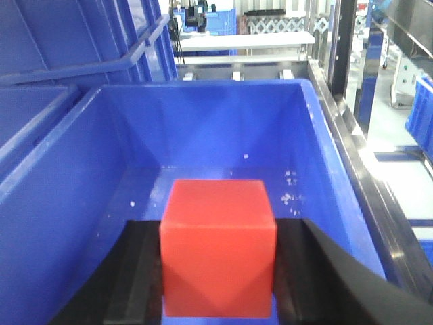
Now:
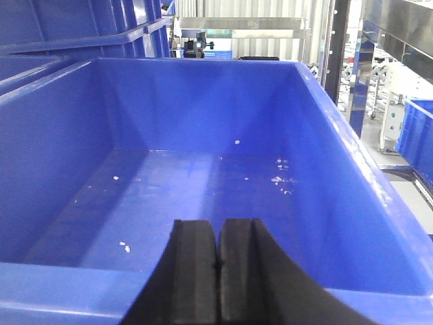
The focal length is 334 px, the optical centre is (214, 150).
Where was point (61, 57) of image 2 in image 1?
[67, 88]
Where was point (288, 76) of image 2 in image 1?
[294, 96]
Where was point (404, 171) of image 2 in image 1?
[414, 152]
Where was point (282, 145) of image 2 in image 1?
[290, 160]
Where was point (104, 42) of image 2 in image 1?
[108, 68]
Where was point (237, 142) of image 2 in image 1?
[245, 156]
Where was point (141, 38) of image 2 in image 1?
[143, 54]
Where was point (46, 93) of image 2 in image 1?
[60, 147]
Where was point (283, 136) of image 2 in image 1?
[291, 151]
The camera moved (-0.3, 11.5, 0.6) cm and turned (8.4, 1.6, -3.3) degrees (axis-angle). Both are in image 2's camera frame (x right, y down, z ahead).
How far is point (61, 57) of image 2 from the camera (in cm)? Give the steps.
Match in image 1: (67, 88)
Lens distortion: small
Corrected for the turn = (67, 88) rotated by (-8.4, -1.6, 3.3) degrees = (61, 129)
Parallax in y = 129 - 57 = 72 px
Pixels from centre = 129 - 150 = -21 px
Depth = (focal length · move down - pixels from centre · move ahead) / parallax = (334 · 11.5 - (-21) · 0.6) / 72 = (3841 - (-12.6)) / 72 = 3853.6 / 72 = 53.5 cm
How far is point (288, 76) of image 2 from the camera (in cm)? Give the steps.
Match in image 1: (294, 96)
Lens distortion: small
Corrected for the turn = (294, 96) rotated by (-8.4, -1.6, 3.3) degrees = (285, 150)
Parallax in y = 150 - 76 = 74 px
Pixels from centre = 150 - 150 = 0 px
Depth = (focal length · move down - pixels from centre · move ahead) / parallax = (334 · 11.5 - 0 · 0.6) / 74 = (3841 - 0) / 74 = 3841 / 74 = 51.9 cm
